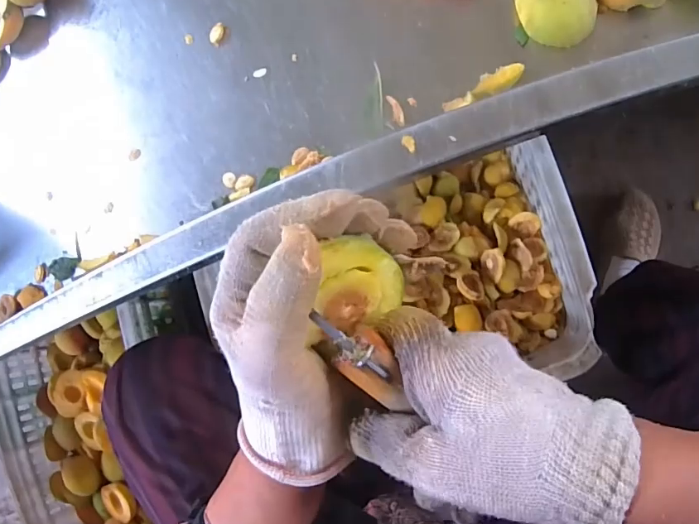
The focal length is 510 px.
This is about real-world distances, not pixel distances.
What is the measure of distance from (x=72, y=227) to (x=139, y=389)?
0.513 feet

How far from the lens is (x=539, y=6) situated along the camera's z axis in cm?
28.0

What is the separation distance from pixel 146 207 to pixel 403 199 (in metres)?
0.281

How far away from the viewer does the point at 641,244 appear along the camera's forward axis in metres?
0.581

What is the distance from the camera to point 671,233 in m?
0.611

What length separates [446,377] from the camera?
18.7 cm

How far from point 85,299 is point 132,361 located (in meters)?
0.096

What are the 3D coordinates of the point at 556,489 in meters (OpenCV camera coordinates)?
(0.076, 0.083, 0.162)

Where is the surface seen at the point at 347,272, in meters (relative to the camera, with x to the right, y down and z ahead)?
(-0.001, 0.004, 0.214)

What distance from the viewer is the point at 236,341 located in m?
0.201

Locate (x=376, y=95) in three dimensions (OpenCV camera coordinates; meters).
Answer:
(0.018, -0.112, 0.330)

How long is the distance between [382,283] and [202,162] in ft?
0.673

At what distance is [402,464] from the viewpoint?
0.193m

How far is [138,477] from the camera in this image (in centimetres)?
38.5

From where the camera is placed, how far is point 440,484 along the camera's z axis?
181 mm

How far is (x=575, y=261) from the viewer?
399mm
